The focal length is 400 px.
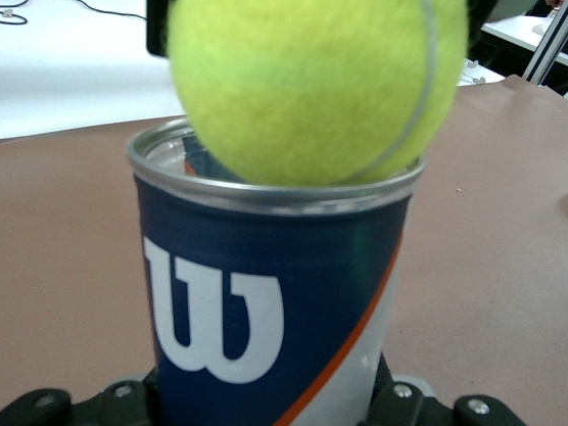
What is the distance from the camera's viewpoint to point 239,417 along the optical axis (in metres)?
0.09

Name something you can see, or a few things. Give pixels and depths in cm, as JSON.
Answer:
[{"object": "ball", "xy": [316, 71], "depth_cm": 6.5}, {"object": "can", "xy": [265, 315], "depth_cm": 8.1}]

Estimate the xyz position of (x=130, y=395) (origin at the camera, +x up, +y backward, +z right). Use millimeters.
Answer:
(-51, -111, -43)

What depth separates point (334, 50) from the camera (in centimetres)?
6.4

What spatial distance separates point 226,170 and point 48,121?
1.596 ft

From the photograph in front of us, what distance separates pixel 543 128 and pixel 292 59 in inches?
33.50

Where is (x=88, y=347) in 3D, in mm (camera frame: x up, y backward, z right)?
(-89, -266, -129)

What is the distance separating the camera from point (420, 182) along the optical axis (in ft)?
1.64

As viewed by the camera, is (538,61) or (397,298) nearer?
(397,298)

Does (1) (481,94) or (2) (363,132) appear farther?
(1) (481,94)

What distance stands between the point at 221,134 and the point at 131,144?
0.079 ft

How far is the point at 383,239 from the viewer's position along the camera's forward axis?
0.08 meters

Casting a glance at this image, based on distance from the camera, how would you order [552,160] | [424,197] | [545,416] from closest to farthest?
1. [545,416]
2. [424,197]
3. [552,160]

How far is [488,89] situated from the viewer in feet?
2.82

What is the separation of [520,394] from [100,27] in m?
0.85

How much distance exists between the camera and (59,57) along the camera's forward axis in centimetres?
62.0

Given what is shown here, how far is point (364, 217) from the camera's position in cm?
7.6

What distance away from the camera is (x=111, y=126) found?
48.1 cm
